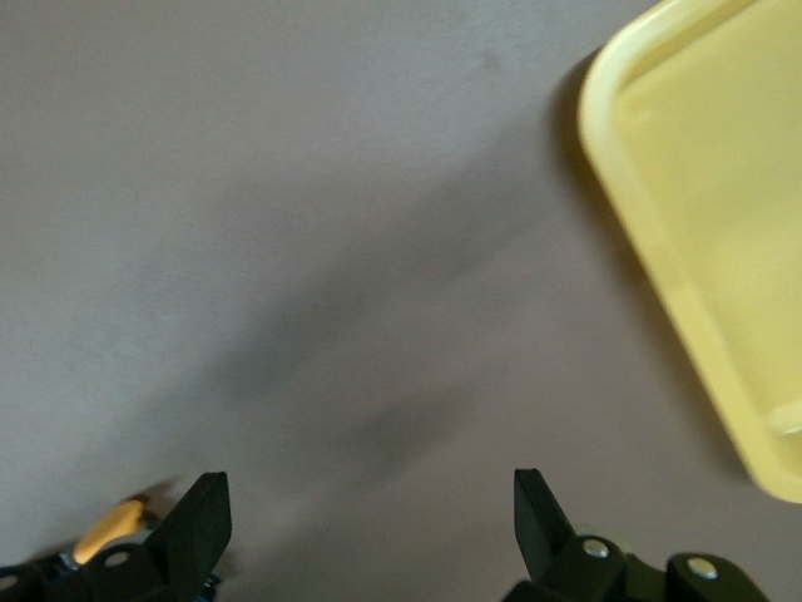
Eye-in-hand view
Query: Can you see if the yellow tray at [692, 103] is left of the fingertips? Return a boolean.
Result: False
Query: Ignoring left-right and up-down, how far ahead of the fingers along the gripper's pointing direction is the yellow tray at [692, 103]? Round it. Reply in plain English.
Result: The approach-axis offset between the TCP and the yellow tray at [692, 103] is 8cm.
